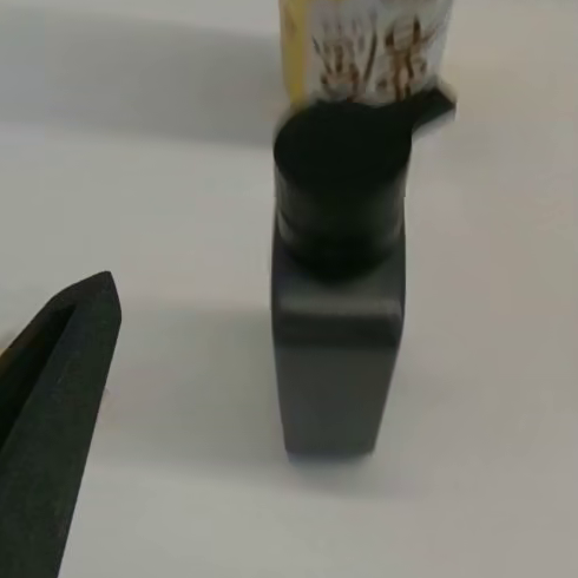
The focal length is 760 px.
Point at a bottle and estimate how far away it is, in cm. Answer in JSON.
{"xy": [343, 140], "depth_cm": 18.2}
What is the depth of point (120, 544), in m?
0.268
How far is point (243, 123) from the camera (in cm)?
36.7
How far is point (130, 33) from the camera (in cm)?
39.3
